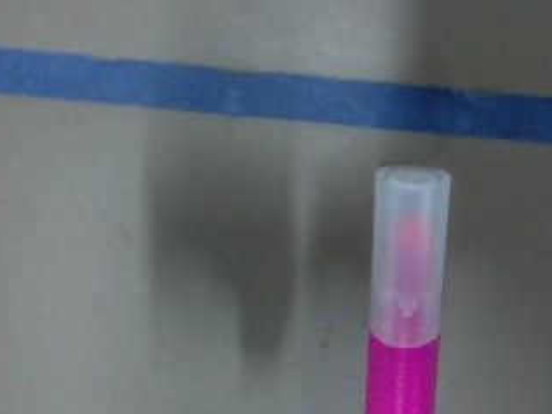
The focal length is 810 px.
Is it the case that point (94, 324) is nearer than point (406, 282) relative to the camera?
No

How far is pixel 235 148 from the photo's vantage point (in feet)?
0.580

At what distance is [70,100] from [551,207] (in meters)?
0.106

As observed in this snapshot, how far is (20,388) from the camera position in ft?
0.664

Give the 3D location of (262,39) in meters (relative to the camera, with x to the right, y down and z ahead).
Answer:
(-0.003, -0.035, 0.169)

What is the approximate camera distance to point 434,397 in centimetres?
18.3

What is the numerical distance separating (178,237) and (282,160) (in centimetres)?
3.0

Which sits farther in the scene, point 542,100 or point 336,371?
point 336,371

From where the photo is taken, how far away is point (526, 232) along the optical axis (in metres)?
0.172

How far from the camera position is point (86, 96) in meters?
0.179

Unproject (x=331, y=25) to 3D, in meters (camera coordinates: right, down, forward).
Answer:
(0.011, -0.038, 0.166)

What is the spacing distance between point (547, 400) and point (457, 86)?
7.6 centimetres

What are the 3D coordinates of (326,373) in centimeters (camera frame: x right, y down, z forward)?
(1.2, 3.9, 18.9)

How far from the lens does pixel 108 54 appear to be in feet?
0.575

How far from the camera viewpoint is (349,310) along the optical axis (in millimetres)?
183

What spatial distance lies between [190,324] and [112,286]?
2.0 cm

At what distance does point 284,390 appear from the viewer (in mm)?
192

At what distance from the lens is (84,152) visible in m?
0.182

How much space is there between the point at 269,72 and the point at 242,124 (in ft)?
0.042
